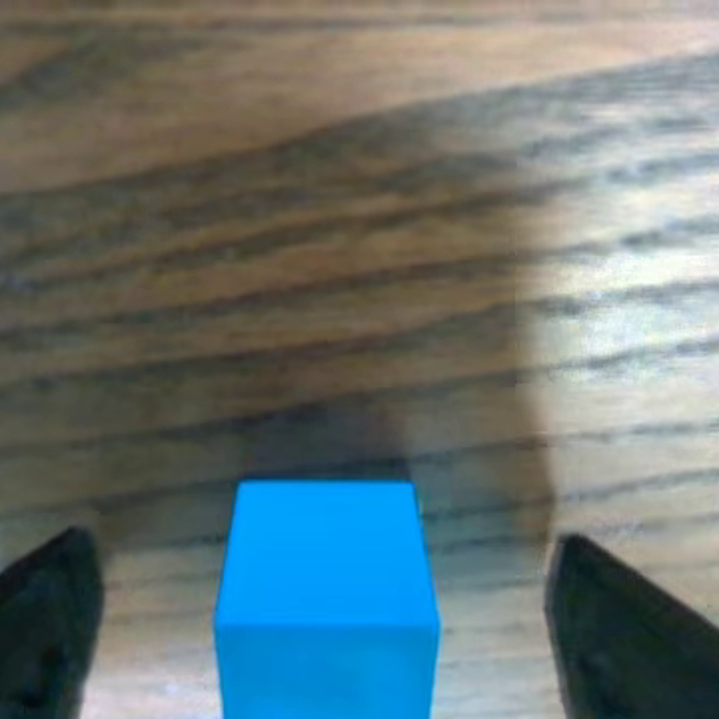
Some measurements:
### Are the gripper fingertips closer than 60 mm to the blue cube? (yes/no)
Yes

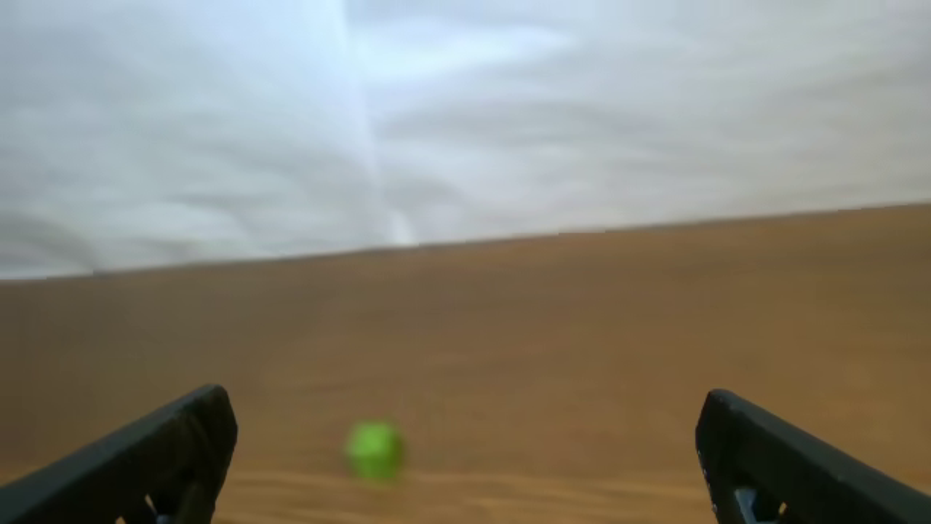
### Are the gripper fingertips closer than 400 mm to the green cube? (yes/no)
Yes

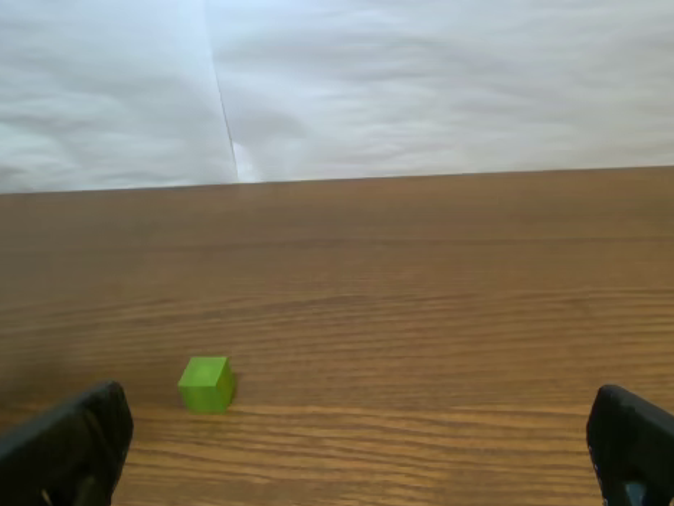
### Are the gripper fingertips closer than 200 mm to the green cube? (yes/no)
No

